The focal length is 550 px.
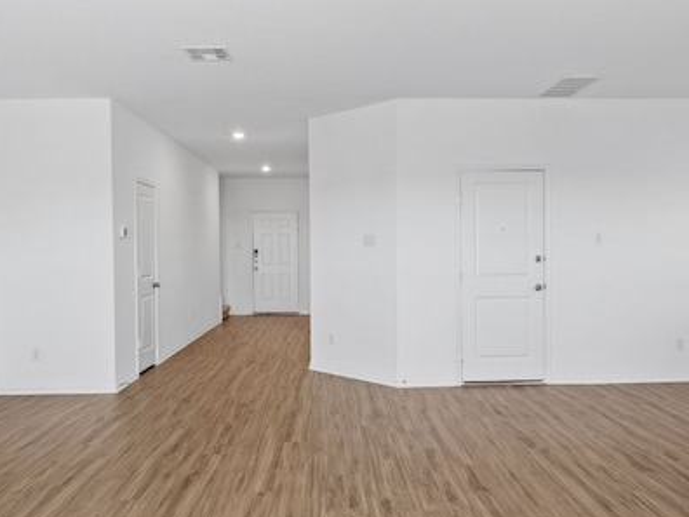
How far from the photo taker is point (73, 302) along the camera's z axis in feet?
17.6

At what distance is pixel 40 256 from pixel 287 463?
3.41m

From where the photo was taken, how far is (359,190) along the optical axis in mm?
5871

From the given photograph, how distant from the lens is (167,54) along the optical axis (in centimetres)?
415

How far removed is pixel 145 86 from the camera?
497 centimetres

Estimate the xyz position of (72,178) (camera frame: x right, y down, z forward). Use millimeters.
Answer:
(-2598, -761, 5367)

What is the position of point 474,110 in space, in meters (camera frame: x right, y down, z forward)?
(1.29, -1.47, 5.51)

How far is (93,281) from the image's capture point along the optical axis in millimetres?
5372

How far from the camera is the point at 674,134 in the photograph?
5.56 m

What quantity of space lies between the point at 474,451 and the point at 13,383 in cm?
440

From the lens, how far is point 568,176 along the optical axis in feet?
18.2

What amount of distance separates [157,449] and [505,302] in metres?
3.50

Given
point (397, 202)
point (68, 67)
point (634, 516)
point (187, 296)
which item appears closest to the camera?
point (634, 516)

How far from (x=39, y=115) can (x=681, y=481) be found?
595cm

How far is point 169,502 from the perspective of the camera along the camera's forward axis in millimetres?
2994

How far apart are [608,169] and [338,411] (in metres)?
3.58

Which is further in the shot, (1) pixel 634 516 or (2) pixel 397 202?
(2) pixel 397 202

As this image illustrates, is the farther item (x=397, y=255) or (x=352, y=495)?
(x=397, y=255)

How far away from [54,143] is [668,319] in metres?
6.29

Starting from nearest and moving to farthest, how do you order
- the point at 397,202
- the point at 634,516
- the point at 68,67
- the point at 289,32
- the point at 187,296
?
the point at 634,516 → the point at 289,32 → the point at 68,67 → the point at 397,202 → the point at 187,296

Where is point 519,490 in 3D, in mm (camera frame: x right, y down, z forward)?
(986, 1304, 3076)

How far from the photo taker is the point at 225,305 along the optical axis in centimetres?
1133

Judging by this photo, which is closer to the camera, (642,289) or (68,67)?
(68,67)
